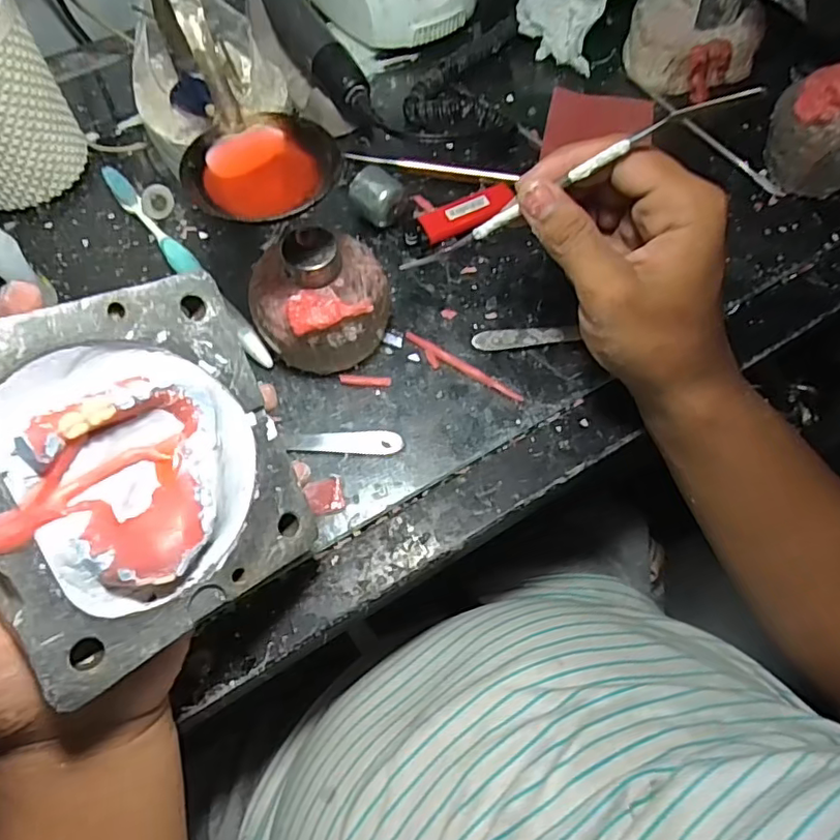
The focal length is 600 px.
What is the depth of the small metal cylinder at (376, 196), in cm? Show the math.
Opposite edges: (352, 178), (400, 213)
Physical size across the line of sight ~ 3.9 cm
Size in the image = sqrt((400 - 352)**2 + (213 - 178)**2) = 59 px
Depth = focal length * physical size / size in the image = 600 * 3.9 / 59 = 39.7 cm
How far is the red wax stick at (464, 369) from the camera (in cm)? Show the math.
Opposite edges: (404, 336), (521, 403)
Physical size across the line of sight ~ 7.9 cm
Size in the image = sqrt((521 - 404)**2 + (403 - 336)**2) = 135 px
Depth = focal length * physical size / size in the image = 600 * 7.9 / 135 = 35.1 cm
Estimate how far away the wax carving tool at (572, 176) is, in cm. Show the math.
Opposite edges: (400, 270), (750, 88)
Physical size across the line of sight ~ 18.7 cm
Size in the image = sqrt((750 - 400)**2 + (270 - 88)**2) = 394 px
Depth = focal length * physical size / size in the image = 600 * 18.7 / 394 = 28.5 cm
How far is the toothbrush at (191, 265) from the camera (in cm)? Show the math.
Opposite edges: (101, 168), (273, 366)
Physical size across the line of sight ~ 16.5 cm
Size in the image = sqrt((273 - 101)**2 + (366 - 168)**2) = 262 px
Depth = focal length * physical size / size in the image = 600 * 16.5 / 262 = 37.8 cm
